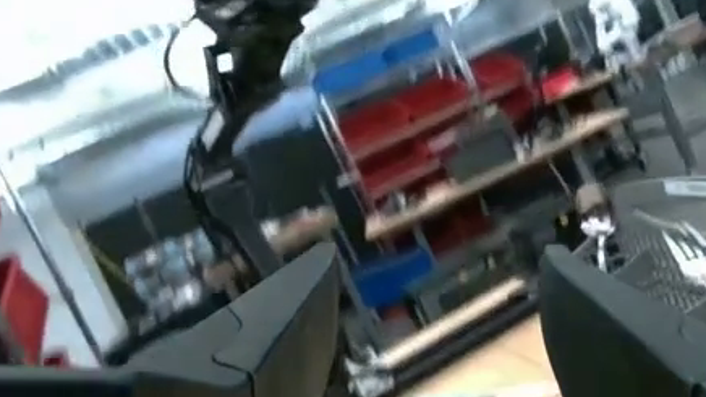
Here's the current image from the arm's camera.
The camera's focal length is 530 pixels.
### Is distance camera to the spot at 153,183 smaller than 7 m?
Yes.

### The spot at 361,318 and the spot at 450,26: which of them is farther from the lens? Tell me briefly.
The spot at 450,26, it's more distant.

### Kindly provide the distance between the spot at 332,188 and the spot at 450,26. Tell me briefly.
Straight line: 1.65 m.

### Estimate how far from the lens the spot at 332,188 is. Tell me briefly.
The depth is 3.88 m.

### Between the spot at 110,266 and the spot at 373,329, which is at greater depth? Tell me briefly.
It's the spot at 110,266.

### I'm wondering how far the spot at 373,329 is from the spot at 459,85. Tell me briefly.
approx 1.91 m

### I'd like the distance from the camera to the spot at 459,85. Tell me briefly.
Roughly 3.84 m.

